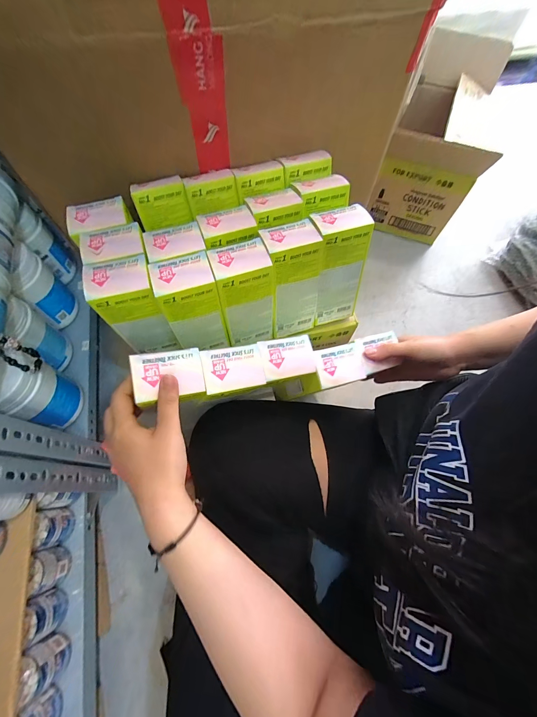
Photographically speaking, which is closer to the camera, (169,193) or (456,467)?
(456,467)

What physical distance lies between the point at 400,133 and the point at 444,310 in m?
0.413

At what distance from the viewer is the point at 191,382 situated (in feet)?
1.028

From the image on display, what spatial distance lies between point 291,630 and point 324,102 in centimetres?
65.9

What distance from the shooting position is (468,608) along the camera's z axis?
0.167 meters

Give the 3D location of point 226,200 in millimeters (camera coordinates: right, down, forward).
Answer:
(-61, -230, 428)

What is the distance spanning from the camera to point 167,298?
1.112 feet

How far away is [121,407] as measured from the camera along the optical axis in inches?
12.37

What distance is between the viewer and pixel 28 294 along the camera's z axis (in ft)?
1.601

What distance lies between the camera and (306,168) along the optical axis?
42.4cm

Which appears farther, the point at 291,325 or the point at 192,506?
the point at 291,325

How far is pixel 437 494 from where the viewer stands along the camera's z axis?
227mm

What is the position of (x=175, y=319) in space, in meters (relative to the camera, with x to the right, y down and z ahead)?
(-0.119, -0.050, 0.377)

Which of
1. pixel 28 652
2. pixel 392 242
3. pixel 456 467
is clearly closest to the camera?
pixel 456 467

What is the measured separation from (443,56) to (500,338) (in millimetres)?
874

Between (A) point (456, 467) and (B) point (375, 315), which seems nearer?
(A) point (456, 467)

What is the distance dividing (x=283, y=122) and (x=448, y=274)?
1.921ft

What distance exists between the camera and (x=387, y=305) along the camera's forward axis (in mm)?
760

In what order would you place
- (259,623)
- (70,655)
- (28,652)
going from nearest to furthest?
(259,623)
(28,652)
(70,655)

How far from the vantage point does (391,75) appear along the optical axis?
416 mm

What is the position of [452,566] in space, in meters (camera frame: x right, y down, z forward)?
(0.117, 0.131, 0.185)

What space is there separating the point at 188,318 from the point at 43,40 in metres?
0.317

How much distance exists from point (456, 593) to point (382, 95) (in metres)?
0.607
